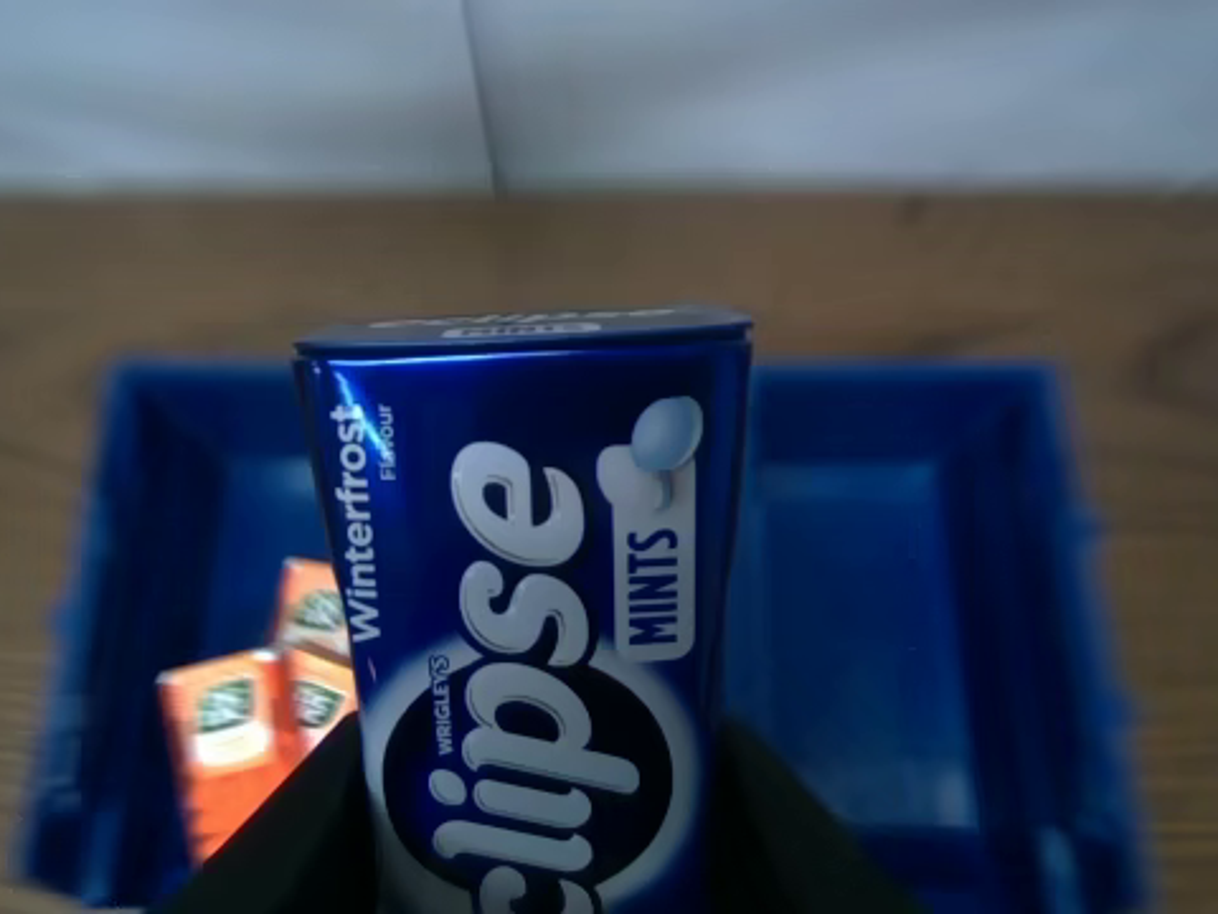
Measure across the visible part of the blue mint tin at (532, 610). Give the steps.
Real span: about 3.1 cm
Edge pixels: (348, 610), (721, 610)
Span in the image = 721 - 348 = 373 px
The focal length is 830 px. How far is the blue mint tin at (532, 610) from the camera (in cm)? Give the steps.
Depth = focal length * real span / span in the image = 830 * 3.1 / 373 = 6.9 cm
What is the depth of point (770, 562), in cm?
33.1
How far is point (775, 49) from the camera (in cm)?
28.7
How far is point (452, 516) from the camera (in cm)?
6.7
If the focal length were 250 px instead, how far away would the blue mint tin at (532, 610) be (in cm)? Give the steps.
Depth = focal length * real span / span in the image = 250 * 3.1 / 373 = 2.1 cm
